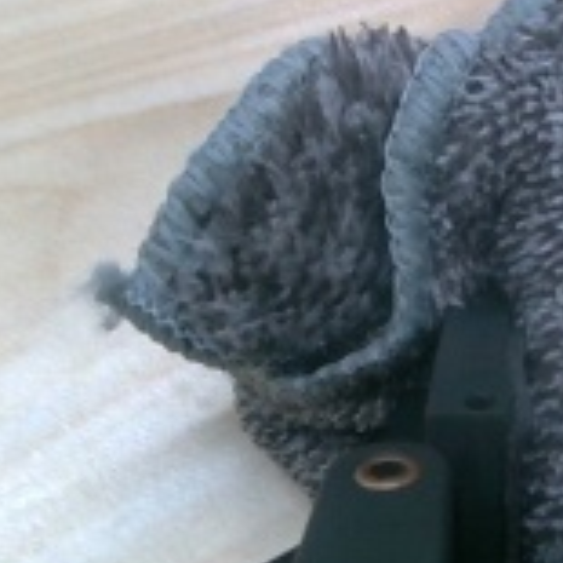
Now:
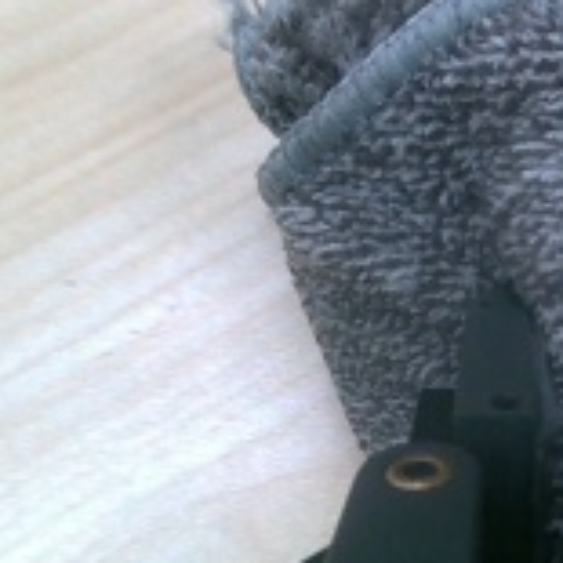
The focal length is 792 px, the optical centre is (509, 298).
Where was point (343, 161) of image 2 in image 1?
moved
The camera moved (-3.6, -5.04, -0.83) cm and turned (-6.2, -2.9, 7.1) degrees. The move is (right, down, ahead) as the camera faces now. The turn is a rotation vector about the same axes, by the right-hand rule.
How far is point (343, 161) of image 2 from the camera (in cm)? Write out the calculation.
In image 1: it moved, so can't triangulate
Depth by eye ~ 9.0 cm
